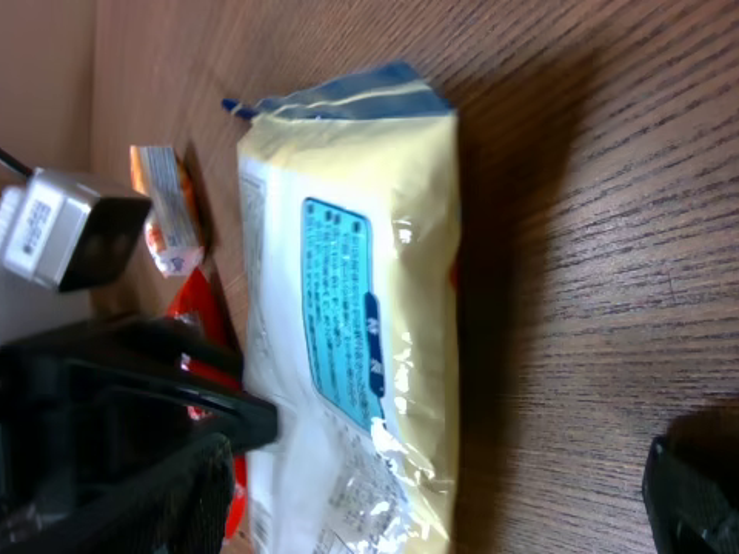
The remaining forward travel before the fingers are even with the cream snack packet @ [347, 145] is 6.0 centimeters.
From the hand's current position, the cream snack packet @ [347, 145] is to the left.
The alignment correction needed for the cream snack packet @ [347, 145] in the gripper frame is 2.4 centimeters to the left and 4.8 centimeters up.
